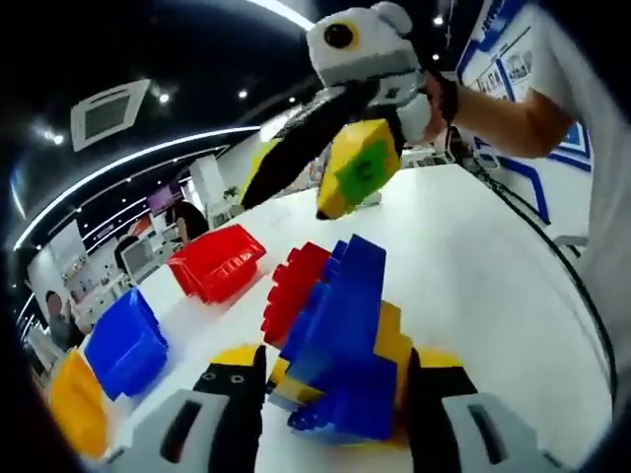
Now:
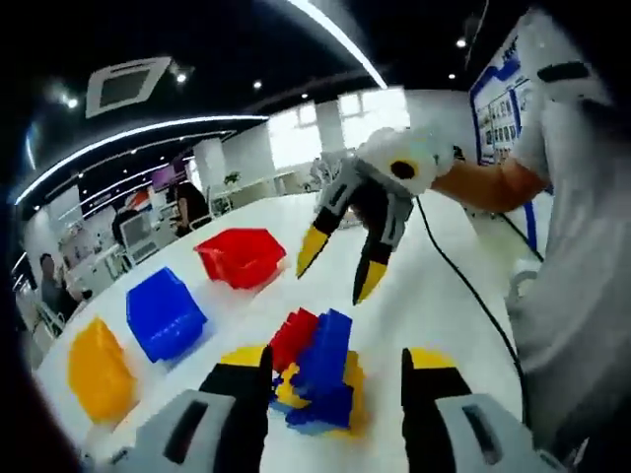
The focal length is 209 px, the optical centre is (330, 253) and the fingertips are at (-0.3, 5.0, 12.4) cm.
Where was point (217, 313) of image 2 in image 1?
[186, 336]
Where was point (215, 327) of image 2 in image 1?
[181, 354]
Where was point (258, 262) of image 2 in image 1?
[233, 266]
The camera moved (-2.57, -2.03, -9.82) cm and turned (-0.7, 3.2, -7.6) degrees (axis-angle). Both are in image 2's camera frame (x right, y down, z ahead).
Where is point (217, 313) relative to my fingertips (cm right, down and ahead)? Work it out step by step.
Same point in image 1: (186, 336)
Lens distortion: too large to triangulate
Estimated depth ~ 29.7 cm
Right of the camera ~ -18.6 cm
Down from the camera ~ 10.0 cm
Offset = (right, down, depth) - fingertips = (-18.6, 10.0, 29.7) - (-0.3, 5.0, 12.4) = (-18.3, 5.0, 17.3) cm
Between the fingers? no
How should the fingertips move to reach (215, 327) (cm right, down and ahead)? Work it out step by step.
Same point in image 1: (181, 354)
Lens distortion: too large to triangulate
Estimated depth ~ 26.6 cm
Right of the camera ~ -17.4 cm
Down from the camera ~ 11.2 cm
Offset = (right, down, depth) - fingertips = (-17.4, 11.2, 26.6) - (-0.3, 5.0, 12.4) = (-17.1, 6.2, 14.2) cm
Between the fingers? no
